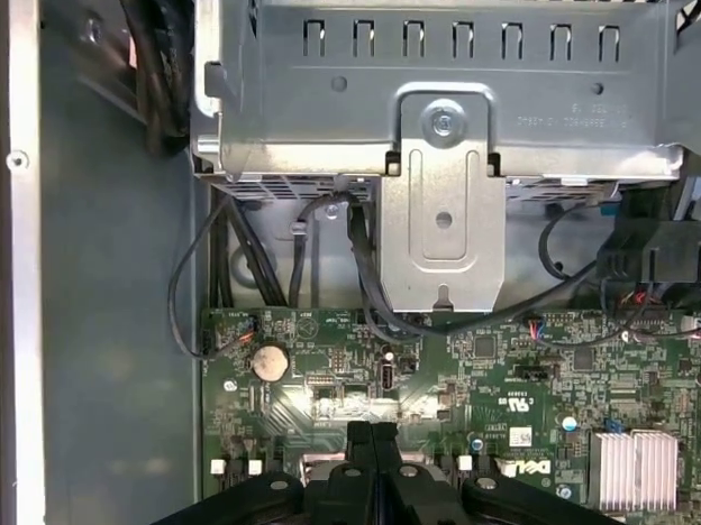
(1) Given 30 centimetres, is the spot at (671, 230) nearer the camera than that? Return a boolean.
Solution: True
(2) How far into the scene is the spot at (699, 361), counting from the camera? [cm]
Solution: The camera is 26.0 centimetres from the spot at (699, 361).
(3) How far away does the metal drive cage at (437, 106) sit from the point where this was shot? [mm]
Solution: Roughly 171 millimetres.
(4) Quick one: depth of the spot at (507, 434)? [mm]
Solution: Around 257 millimetres.
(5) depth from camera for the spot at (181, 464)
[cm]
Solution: Estimated at 22.8 centimetres.
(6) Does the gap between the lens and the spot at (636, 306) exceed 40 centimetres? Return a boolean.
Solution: False
